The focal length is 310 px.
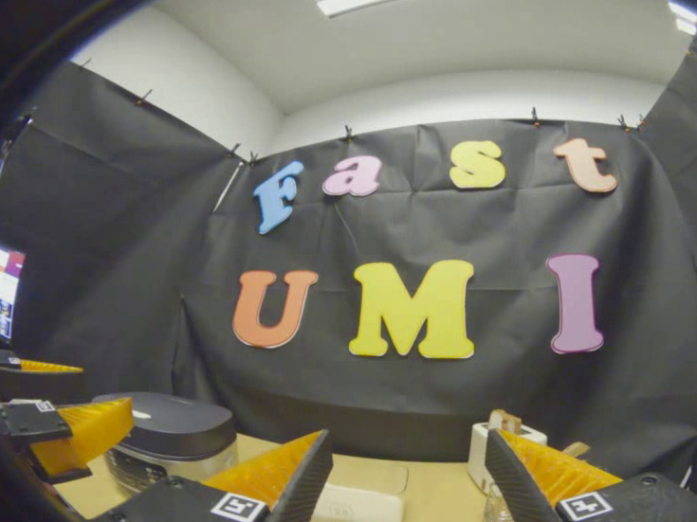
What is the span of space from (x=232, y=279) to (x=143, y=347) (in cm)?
49.0

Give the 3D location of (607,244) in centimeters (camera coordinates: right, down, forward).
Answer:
(73.8, -10.1, 68.7)

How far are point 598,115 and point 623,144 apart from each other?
571mm

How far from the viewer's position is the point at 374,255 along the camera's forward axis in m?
0.987

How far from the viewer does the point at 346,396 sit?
2.603 feet

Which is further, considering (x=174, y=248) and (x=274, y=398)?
(x=174, y=248)

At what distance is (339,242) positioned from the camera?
1073 millimetres

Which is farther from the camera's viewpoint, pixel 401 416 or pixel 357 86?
pixel 357 86

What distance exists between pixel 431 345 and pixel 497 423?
0.963 ft

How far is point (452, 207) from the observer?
984mm

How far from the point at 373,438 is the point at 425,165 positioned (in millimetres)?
1078

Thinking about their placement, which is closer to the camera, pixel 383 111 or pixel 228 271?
pixel 228 271

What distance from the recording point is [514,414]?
62.0cm

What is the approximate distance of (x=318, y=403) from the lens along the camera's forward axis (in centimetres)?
81.6

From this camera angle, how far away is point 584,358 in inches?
23.48

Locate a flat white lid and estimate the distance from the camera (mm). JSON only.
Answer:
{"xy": [358, 511], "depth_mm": 332}

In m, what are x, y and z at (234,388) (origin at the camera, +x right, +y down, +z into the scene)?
(-0.412, 0.470, 0.945)

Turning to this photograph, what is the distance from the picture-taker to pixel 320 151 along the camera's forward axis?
142.2 cm
